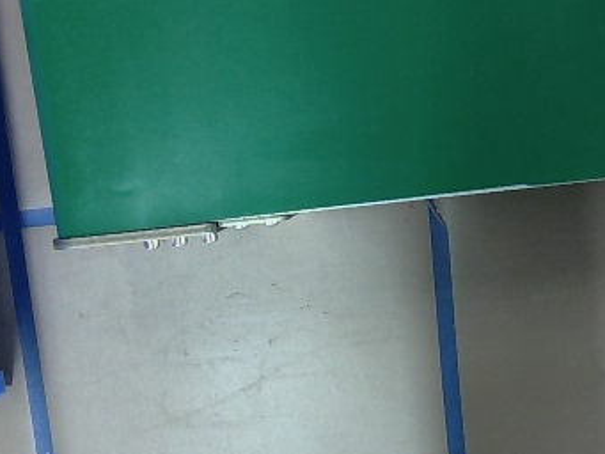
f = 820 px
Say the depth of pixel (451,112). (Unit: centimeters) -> It's 38.3 centimeters away.
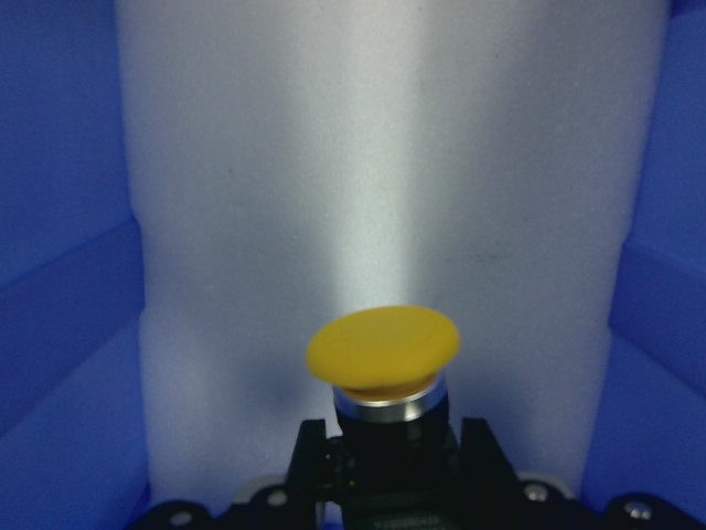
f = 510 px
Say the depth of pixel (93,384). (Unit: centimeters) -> It's 15.5 centimeters away.
